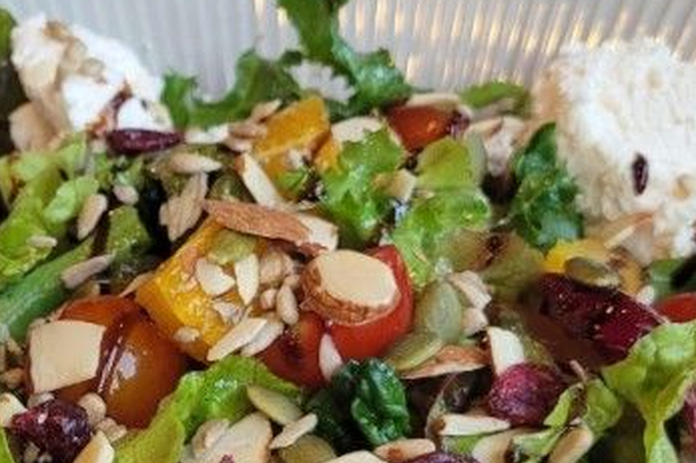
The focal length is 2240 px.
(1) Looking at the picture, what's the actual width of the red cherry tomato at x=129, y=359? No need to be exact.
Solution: I'd say 24 millimeters.
